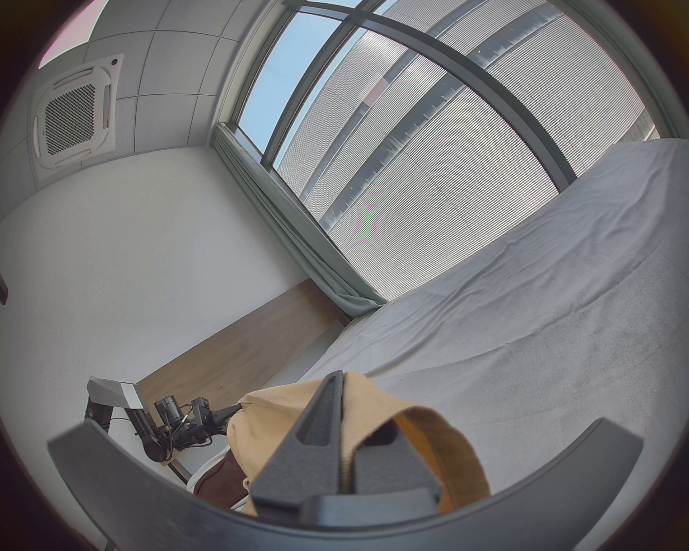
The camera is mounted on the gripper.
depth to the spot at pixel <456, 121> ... 691mm.
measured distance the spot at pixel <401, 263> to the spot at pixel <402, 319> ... 476mm.
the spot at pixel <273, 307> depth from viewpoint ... 1168mm.
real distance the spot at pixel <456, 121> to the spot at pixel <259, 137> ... 1733mm.
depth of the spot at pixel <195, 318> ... 867mm.
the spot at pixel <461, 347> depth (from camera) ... 354mm.
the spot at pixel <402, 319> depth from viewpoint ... 763mm.
